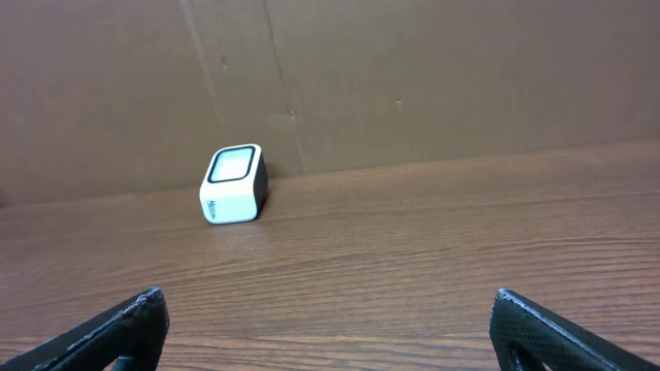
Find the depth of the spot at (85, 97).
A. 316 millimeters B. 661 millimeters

B.

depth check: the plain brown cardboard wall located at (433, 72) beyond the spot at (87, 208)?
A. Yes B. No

B.

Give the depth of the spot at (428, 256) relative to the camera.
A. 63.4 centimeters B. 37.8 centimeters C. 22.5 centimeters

B.

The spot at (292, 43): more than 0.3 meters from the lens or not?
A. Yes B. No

A.

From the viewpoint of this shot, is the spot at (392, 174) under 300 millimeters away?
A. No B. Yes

A.

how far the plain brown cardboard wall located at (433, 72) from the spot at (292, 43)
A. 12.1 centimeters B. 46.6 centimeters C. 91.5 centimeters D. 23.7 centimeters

D.

